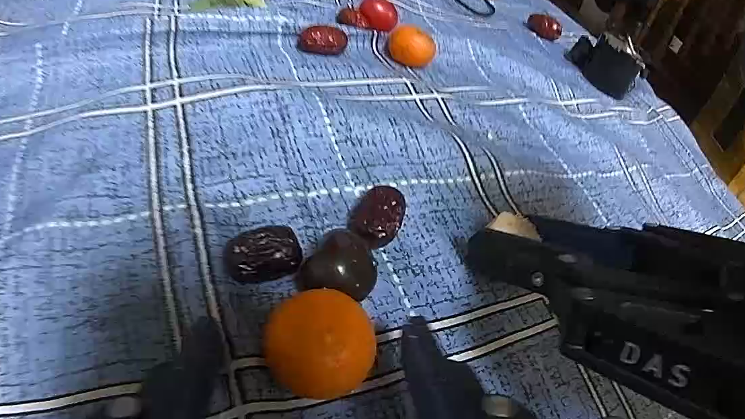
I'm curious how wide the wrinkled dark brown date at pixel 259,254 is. 0.7 in
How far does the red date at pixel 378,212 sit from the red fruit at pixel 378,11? 7.7 in
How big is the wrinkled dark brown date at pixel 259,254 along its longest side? 1.0 in
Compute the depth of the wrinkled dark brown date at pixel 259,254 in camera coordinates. 5.5 in
